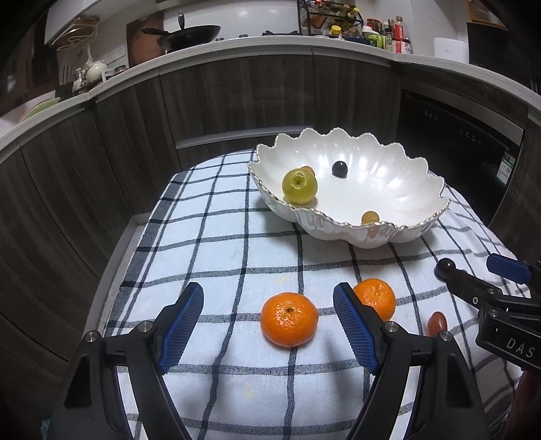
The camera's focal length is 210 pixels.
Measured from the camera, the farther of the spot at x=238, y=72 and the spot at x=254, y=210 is the spot at x=238, y=72.
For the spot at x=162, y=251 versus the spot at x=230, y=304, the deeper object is the spot at x=162, y=251.
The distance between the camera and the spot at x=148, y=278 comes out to 21.2 centimeters.
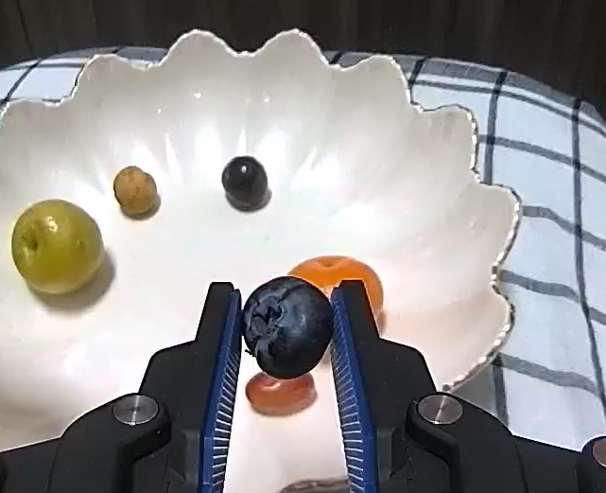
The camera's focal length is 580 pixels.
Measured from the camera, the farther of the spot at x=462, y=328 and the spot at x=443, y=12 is the spot at x=443, y=12.
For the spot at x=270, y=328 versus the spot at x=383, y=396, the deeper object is the spot at x=270, y=328.
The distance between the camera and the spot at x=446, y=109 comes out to 29.0 centimeters.
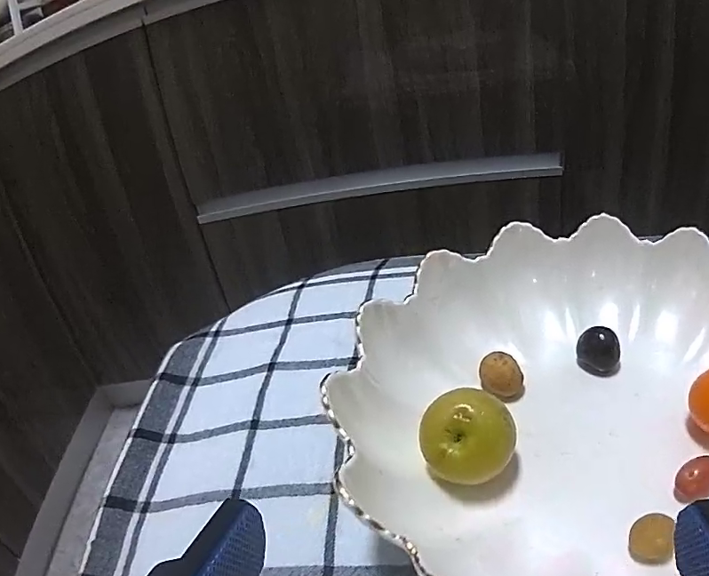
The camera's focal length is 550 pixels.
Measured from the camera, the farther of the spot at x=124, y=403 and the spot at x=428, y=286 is the spot at x=124, y=403.
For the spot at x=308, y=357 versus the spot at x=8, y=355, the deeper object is the spot at x=8, y=355.
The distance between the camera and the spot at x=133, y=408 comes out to 115.2 centimeters.
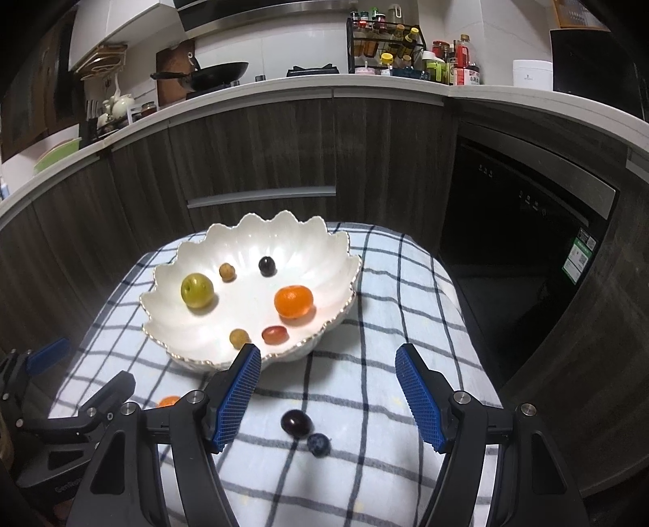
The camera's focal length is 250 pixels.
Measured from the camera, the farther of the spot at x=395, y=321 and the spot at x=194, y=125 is the spot at x=194, y=125.
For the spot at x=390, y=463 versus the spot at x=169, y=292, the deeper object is the spot at x=169, y=292.
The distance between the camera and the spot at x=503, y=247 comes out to 49.2 centimeters.
